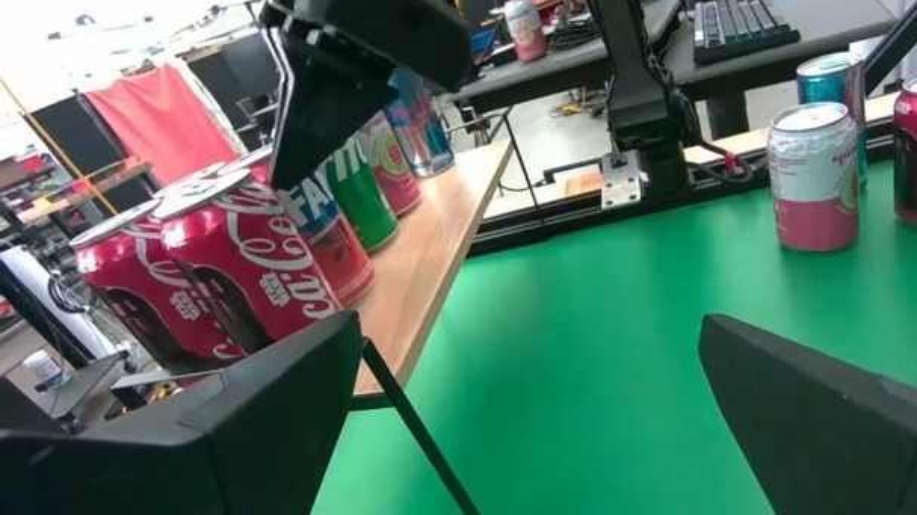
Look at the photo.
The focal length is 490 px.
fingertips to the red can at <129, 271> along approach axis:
16.4 centimeters
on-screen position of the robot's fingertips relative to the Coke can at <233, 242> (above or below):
below
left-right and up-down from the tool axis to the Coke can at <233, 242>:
14.9 centimeters left; 3.2 centimeters down
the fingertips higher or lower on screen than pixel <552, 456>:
higher
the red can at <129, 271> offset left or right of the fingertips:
22.0 centimeters left
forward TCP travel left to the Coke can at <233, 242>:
15.3 centimeters
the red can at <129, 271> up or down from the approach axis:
down
